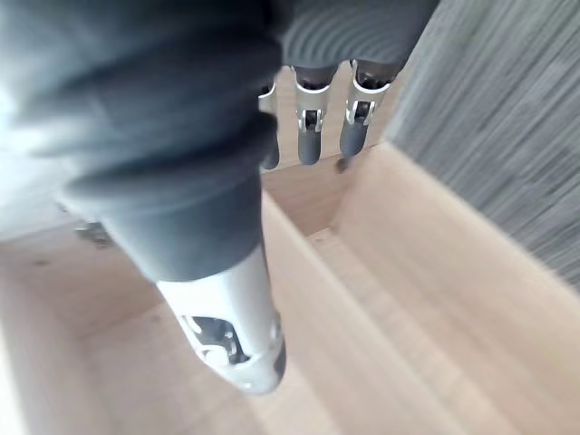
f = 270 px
The spot at pixel x=521, y=22 lies at roughly 0.475 m from the camera.
The spot at pixel x=500, y=133 lies at roughly 0.562 m from the camera.
The spot at pixel x=152, y=266 lies at roughly 0.072 m from the camera.
The spot at pixel x=538, y=170 lies at roughly 0.533 m from the camera.
The spot at pixel x=566, y=152 lies at roughly 0.490 m from the camera.
